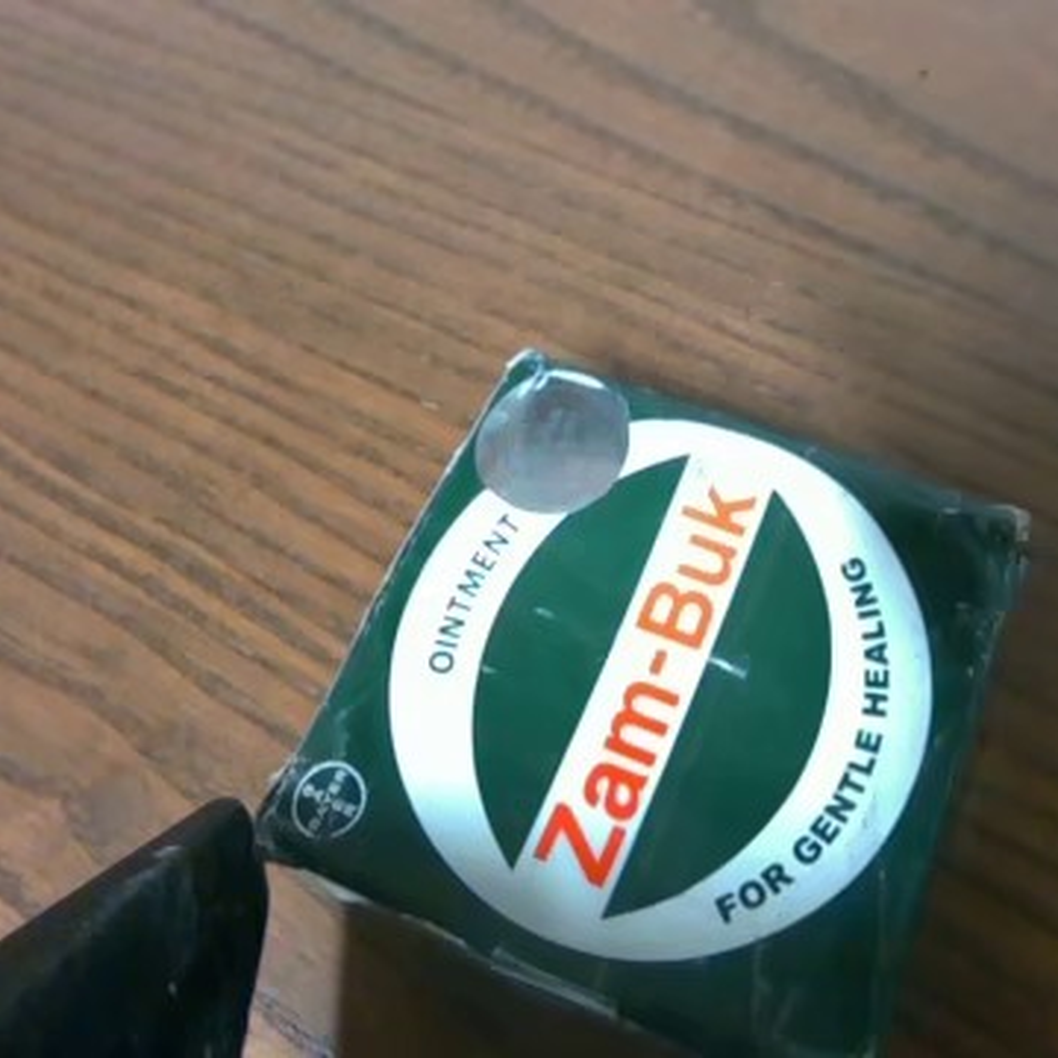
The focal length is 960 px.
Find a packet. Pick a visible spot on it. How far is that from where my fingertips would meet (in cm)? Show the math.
Where the fingertips would meet: pixel (645, 874), depth ~ 9.5 cm
Packet: pixel (618, 774), depth ~ 9.0 cm
Forward = object depth - fingertip depth = 9.0 - 9.5 = -0.5 cm
Right of the fingertips ~ -0.2 cm
Down from the fingertips ~ -1.1 cm
Total distance = sqrt(forward**2 + right**2 + down**2) = sqrt((-0.5)**2 + (-0.2)**2 + (-1.1)**2) = 1.2 cm
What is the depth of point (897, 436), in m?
0.13
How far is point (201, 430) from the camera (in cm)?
14.0
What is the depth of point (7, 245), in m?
0.16
